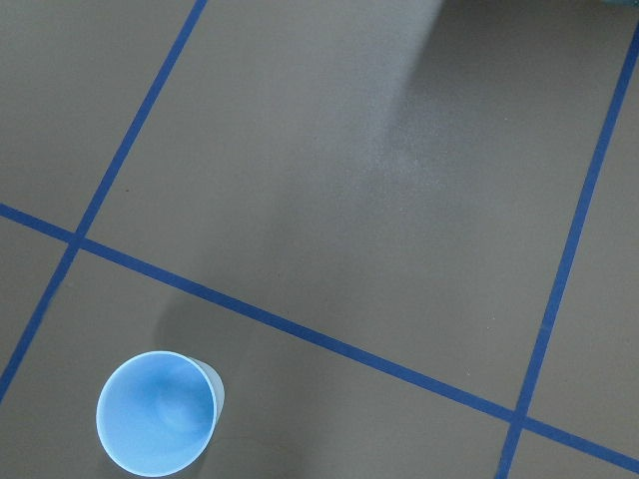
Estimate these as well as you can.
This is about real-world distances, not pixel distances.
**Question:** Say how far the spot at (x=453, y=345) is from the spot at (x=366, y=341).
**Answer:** 7.3 centimetres

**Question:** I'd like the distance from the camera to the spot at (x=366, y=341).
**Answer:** 38.7 centimetres

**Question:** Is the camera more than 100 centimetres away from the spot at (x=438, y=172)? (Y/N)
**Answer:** N

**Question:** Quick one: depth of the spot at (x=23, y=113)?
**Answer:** 41.7 centimetres

